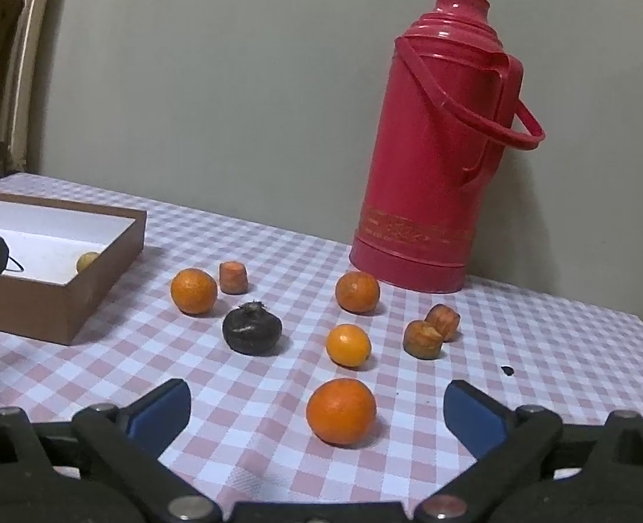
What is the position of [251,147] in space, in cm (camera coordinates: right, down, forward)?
(-11.0, -18.1, 66.1)

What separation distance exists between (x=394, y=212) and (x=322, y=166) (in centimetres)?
19.5

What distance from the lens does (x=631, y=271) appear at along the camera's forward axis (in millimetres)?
567

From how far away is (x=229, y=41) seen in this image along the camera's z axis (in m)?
0.622

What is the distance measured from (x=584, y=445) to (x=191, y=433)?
0.651 ft

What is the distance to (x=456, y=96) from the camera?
43.2cm

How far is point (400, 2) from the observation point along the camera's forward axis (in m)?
0.552

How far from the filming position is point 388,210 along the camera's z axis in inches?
19.53

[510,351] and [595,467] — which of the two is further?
[510,351]

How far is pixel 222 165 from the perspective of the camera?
0.678 m

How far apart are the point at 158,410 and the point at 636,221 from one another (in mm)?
708

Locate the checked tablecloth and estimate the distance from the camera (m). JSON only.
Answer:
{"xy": [41, 387], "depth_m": 0.214}

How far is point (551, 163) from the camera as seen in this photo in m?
0.563

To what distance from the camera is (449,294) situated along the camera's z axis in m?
0.507

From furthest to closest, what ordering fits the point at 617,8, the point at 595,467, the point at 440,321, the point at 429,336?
the point at 617,8
the point at 440,321
the point at 429,336
the point at 595,467

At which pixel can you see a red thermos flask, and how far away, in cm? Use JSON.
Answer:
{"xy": [434, 150], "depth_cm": 45.2}

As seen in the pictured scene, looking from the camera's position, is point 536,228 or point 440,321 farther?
point 536,228

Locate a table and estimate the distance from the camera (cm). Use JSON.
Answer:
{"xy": [590, 352], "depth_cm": 40.9}

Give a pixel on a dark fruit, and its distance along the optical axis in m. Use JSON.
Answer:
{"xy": [252, 329], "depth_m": 0.301}

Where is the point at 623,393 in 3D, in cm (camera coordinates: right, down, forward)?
(29.6, 12.4, 33.0)

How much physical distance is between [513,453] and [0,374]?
28.2cm
